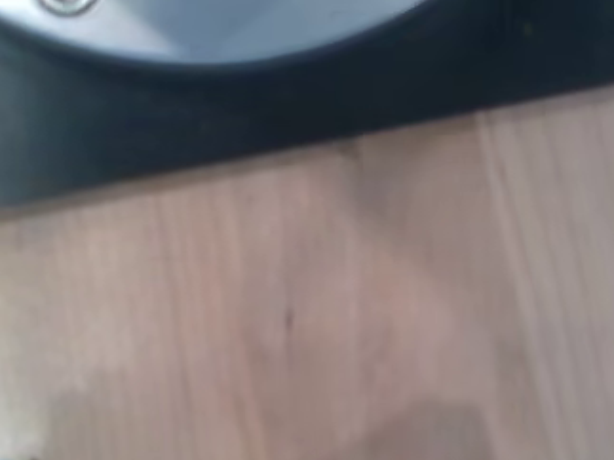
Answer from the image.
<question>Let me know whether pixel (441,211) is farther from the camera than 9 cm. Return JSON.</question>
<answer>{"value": true}</answer>
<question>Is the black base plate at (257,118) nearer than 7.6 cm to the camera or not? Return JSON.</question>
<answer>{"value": false}</answer>
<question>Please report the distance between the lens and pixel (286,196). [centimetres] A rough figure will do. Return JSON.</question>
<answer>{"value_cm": 18}</answer>
